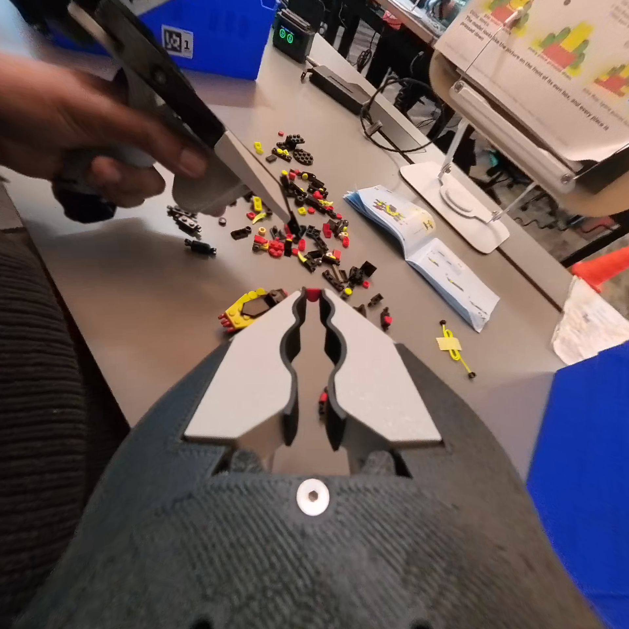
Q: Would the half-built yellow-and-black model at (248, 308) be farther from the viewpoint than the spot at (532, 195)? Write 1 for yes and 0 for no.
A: 0
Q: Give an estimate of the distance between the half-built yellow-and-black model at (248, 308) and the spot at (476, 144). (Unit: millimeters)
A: about 2395 millimeters
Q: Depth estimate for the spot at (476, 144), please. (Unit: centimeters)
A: about 189.0 centimeters
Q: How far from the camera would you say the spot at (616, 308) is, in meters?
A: about 2.365 meters
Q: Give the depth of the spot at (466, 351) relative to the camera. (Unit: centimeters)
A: about 31.8 centimeters
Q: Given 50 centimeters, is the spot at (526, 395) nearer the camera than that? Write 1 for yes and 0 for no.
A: 1
